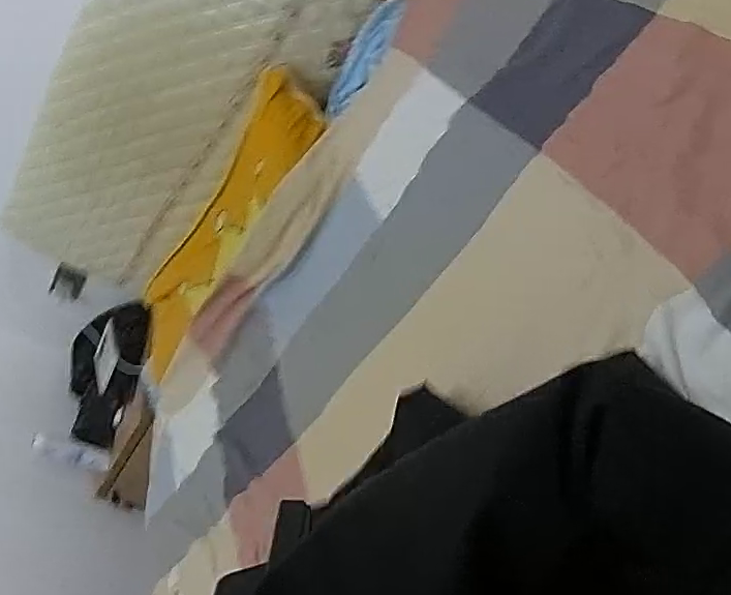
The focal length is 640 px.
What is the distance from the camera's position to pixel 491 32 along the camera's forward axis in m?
0.684

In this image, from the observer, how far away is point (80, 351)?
169.9cm

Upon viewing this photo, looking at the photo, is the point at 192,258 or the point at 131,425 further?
the point at 131,425

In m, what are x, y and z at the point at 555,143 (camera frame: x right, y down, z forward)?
(0.169, -0.138, 0.538)

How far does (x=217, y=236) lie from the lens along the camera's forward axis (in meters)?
1.139

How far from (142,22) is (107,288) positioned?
31.13 inches

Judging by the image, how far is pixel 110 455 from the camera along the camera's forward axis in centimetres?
149.1

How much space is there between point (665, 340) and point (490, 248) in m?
0.228

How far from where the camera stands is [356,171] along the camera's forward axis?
2.888 ft

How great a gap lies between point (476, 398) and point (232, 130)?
893mm

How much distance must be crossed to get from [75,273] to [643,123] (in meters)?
1.483

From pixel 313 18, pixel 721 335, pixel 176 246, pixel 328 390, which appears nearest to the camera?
pixel 721 335

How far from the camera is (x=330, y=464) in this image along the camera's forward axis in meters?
0.666

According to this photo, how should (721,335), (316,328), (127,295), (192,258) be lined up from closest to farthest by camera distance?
1. (721,335)
2. (316,328)
3. (192,258)
4. (127,295)

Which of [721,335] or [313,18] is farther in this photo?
[313,18]

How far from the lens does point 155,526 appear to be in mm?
1057

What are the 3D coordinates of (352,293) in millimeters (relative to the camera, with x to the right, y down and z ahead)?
(-16, -5, 767)

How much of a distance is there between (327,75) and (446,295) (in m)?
0.711

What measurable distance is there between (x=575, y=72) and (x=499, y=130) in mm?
103

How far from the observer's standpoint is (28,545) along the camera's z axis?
1.329 meters

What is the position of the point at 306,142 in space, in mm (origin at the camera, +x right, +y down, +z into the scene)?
(-95, -257, 1027)

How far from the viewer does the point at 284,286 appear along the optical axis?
955 millimetres

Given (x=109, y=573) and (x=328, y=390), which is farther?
(x=109, y=573)
